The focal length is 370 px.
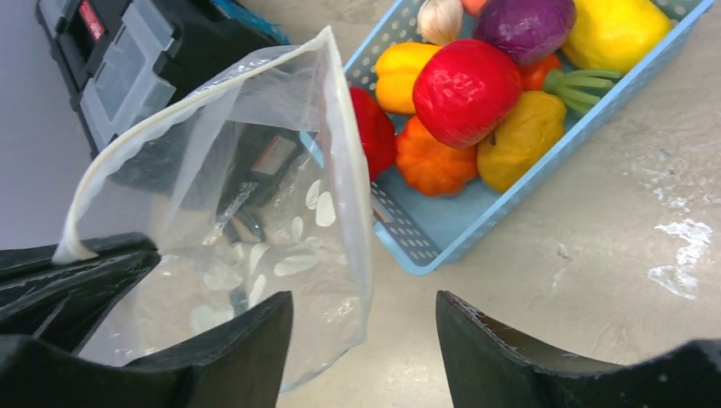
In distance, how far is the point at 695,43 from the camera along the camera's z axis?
0.295 meters

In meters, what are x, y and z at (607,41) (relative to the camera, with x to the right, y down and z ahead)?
(0.182, -0.127, 0.276)

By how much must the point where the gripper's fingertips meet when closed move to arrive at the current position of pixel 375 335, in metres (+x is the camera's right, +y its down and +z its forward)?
(0.012, 0.105, 0.263)

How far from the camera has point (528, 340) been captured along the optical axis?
0.295ft

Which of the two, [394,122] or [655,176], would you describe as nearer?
[655,176]

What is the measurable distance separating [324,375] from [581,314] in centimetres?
28.6

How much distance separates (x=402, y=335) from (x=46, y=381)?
38.2cm

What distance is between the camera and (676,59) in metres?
0.300

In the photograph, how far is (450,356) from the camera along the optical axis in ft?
0.379

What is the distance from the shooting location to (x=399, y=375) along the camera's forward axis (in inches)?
15.30

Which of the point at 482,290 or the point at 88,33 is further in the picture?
the point at 88,33

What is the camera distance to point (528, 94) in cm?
30.1

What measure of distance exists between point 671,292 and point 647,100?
0.158 m

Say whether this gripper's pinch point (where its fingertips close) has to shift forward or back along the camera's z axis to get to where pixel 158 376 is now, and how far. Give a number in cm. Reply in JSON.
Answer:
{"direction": "back", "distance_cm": 9.5}

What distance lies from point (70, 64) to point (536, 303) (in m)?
0.581

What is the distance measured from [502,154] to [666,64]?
0.147 meters

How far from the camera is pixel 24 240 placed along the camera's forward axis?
0.541m

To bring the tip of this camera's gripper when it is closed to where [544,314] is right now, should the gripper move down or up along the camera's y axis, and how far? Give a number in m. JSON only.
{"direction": "down", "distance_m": 0.058}

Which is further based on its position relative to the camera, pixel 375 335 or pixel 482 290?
pixel 375 335

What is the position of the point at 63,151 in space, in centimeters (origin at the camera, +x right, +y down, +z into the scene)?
(-47.6, -8.9, 57.2)

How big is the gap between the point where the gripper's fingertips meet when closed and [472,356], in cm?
6.0

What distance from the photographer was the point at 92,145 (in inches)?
14.76

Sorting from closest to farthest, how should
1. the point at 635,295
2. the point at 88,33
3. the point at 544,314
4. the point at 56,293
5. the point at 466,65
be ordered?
the point at 56,293 → the point at 466,65 → the point at 635,295 → the point at 544,314 → the point at 88,33

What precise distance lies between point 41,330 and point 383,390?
328 millimetres

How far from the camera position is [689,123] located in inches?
11.43

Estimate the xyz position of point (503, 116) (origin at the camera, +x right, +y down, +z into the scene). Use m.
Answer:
(0.097, -0.066, 0.261)

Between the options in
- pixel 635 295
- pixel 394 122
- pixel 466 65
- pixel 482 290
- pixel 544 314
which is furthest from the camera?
pixel 394 122
